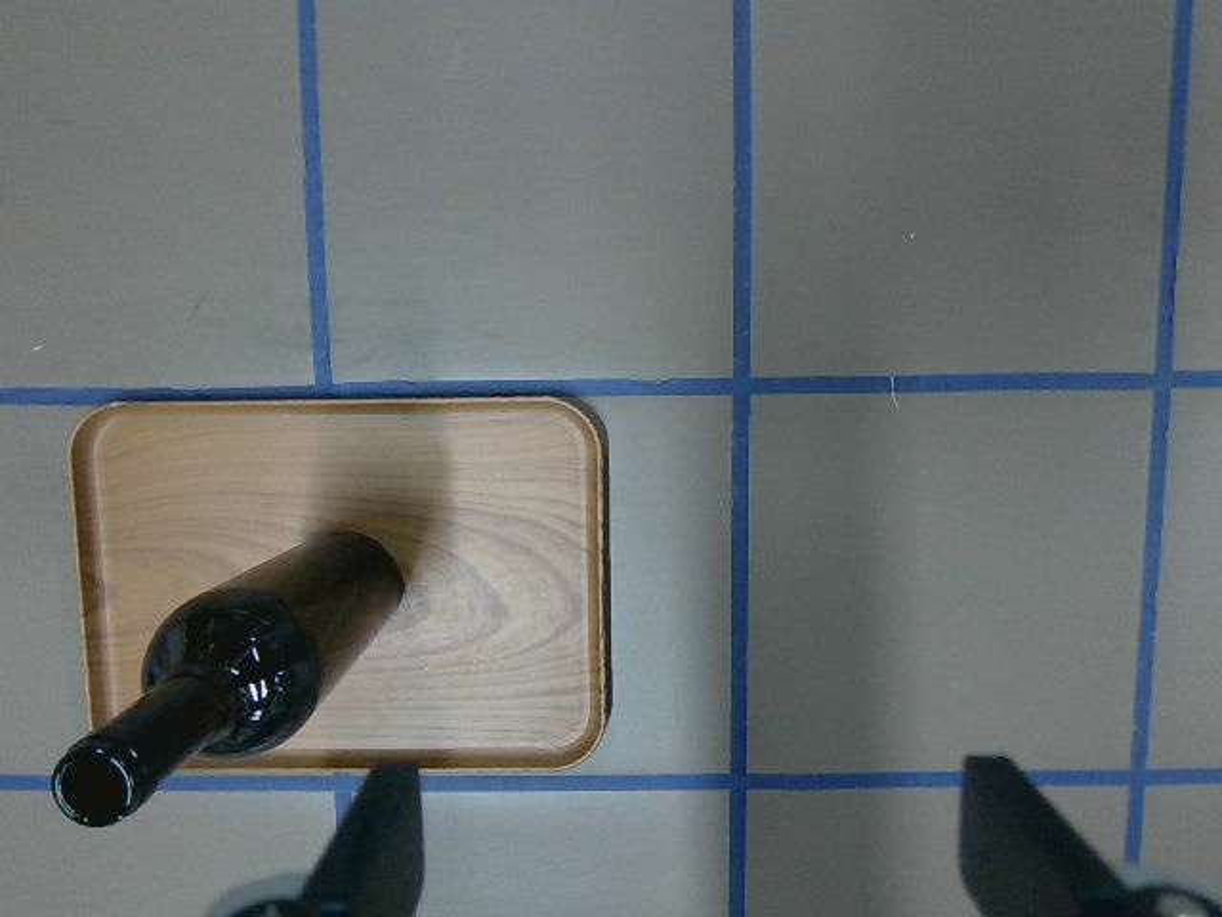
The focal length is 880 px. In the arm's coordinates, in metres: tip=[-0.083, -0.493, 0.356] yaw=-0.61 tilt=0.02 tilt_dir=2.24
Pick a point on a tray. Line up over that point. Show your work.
Tray: at (485, 677)
Where the gripper would land: (650, 497)
Offset right in the picture ≈ -0.100 m
Offset up in the picture ≈ -0.108 m
Picture right, in the arm's axes = (cos(yaw), sin(yaw)) = (cos(-0.61), sin(-0.61)) = (0.820, -0.573)
Picture up, in the arm's axes = (-sin(yaw), cos(yaw)) = (0.573, 0.820)
Move = offset right × picture right + offset up × picture up = -0.100 × (0.820, -0.573) + (-0.108) × (0.573, 0.820) = (-0.144, -0.031) m
Goal = tip + move = (-0.083, -0.493) + (-0.144, -0.031) = (-0.227, -0.524) m
Distance to move = √((-0.144)² + (-0.031)²) = 0.147 m
Already lined up (within 0.02 m)? 0.147 ≥ 0.02, so no
